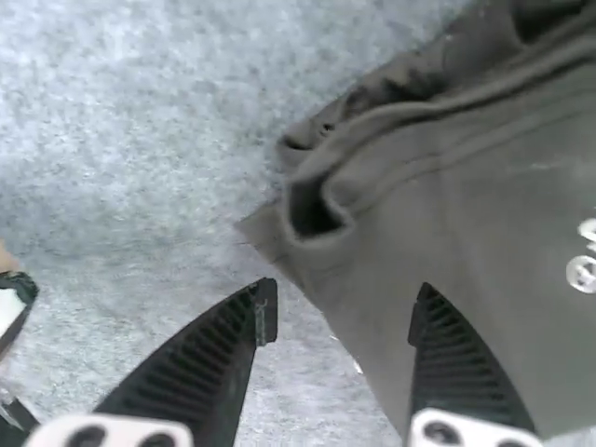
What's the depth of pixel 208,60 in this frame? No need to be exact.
14 cm
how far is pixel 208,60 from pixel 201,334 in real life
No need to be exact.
9 cm
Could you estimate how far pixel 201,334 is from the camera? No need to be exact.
10 cm
